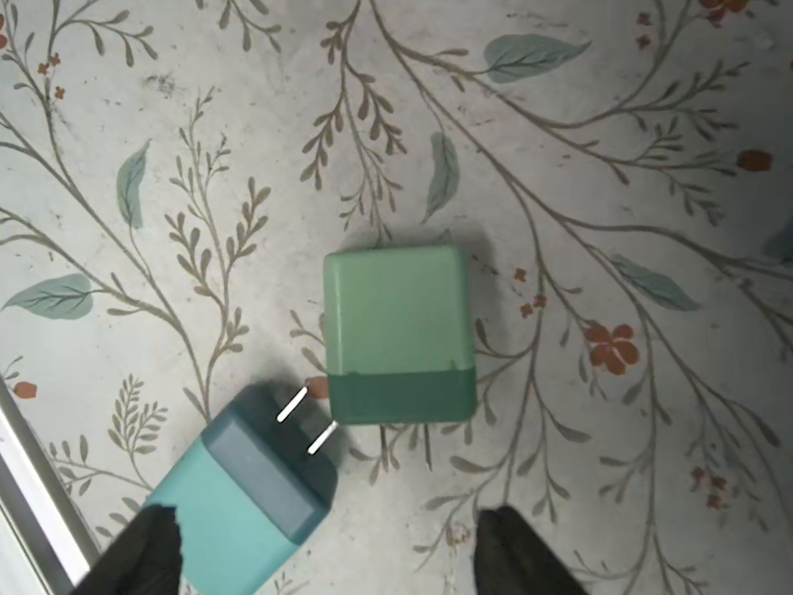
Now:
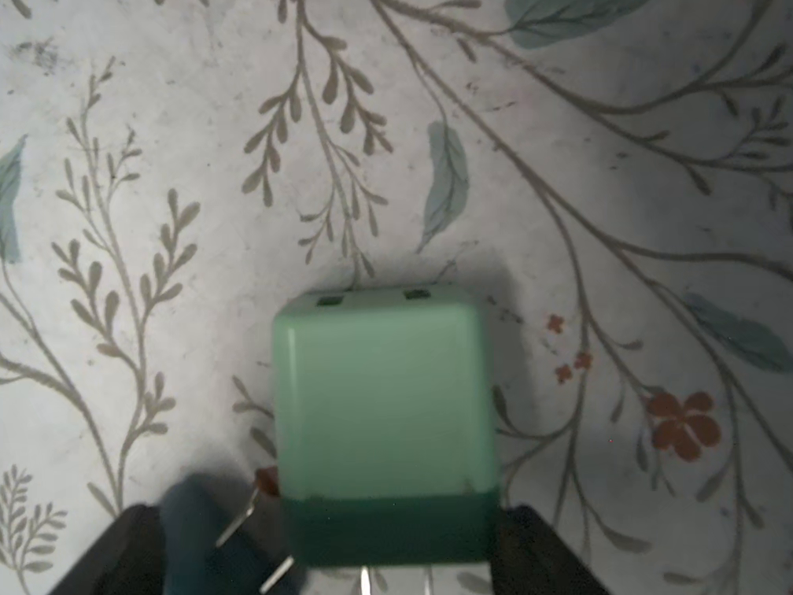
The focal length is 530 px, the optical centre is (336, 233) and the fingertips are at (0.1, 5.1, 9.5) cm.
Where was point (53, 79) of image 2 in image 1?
[170, 101]
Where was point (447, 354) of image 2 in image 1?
[441, 279]
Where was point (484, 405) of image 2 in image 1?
[465, 315]
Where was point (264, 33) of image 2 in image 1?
[318, 71]
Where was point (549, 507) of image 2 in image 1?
[516, 407]
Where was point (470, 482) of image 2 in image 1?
[454, 363]
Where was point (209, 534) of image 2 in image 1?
[272, 415]
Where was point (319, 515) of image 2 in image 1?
[354, 384]
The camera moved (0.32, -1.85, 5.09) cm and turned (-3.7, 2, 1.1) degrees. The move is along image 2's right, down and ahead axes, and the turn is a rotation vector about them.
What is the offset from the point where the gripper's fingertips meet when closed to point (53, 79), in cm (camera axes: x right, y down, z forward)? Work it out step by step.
In image 1: (170, 101)
Lens distortion: small
With the camera's turn undone = (170, 101) rotated by (3.7, -2, -1.1) degrees = (143, 66)
Disparity in x = 143 - 53 = 90 px
Pixels from centre = 143 - 336 = -193 px
Depth = (focal length * move right - pixels from centre * move ahead) / disparity = (530 * 0.32 - (-193) * 5.09) / 90 = (169.6 - (-982.37)) / 90 = 1151.97 / 90 = 12.8 cm
Right of the camera: about -6.8 cm
Down from the camera: about -3.4 cm
From the fingertips = (right, down, depth) - fingertips = (-6.8, -3.4, 12.8) - (0.1, 5.1, 9.5) = (-6.9, -8.5, 3.3) cm
Between the fingers? no
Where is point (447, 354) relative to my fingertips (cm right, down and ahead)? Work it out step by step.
In image 1: (441, 279)
Lens distortion: small
With the camera's turn undone = (441, 279) rotated by (3.7, -2, -1.1) degrees = (422, 243)
Disparity in y = 243 - 354 = -111 px
Pixels from centre = 243 - 233 = 10 px
Depth = (focal length * move down - pixels from centre * move ahead) / disparity = (530 * (-1.85) - 10 * 5.09) / (-111) = (-980.5 - 50.9) / (-111) = -1031.4 / (-111) = 9.3 cm
Right of the camera = (x - centre x) * depth / focal length = (447 - 336) * 9.3 / 530 = 1.9 cm
Down from the camera = (y - centre y) * depth / focal length = (354 - 233) * 9.3 / 530 = 2.1 cm
From the fingertips = (right, down, depth) - fingertips = (1.9, 2.1, 9.3) - (0.1, 5.1, 9.5) = (1.8, -3.0, -0.2) cm
Between the fingers? no
